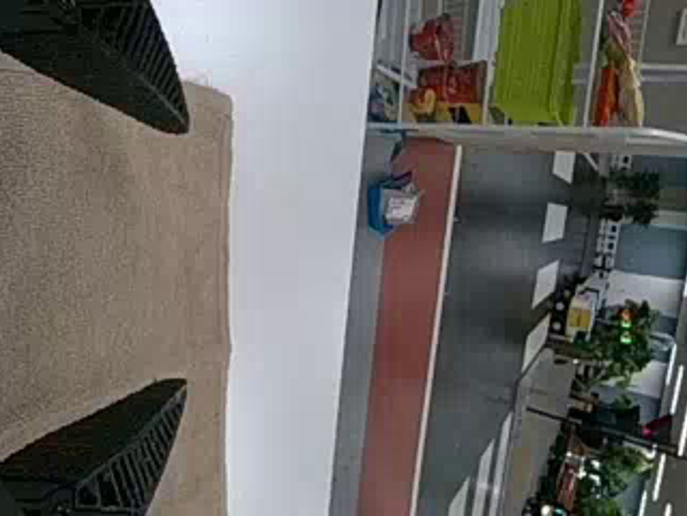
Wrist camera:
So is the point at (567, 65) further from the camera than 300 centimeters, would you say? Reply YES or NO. NO
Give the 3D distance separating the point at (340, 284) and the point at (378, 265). 179 centimeters
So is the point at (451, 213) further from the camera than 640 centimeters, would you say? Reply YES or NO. NO
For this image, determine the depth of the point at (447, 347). 341 centimeters
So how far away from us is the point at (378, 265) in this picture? 229 centimeters
